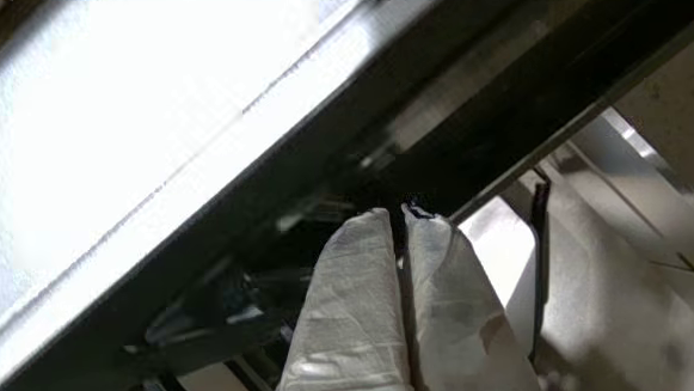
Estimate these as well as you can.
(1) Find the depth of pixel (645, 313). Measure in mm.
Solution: roughly 1060 mm
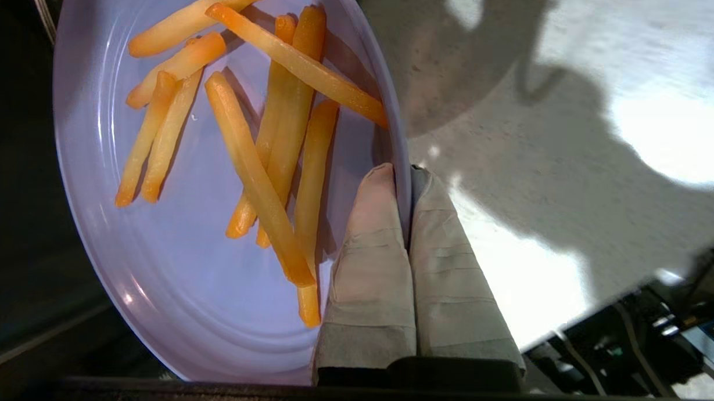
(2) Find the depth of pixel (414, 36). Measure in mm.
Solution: roughly 217 mm
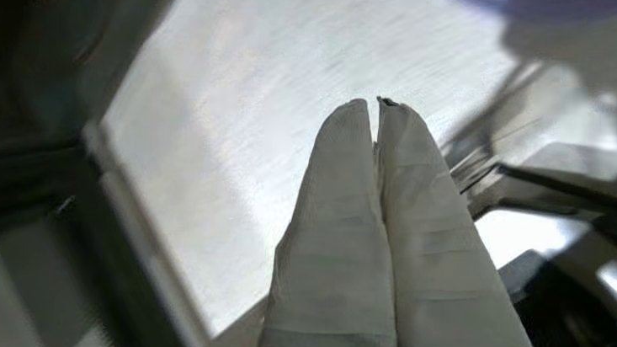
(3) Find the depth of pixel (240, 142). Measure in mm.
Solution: roughly 408 mm
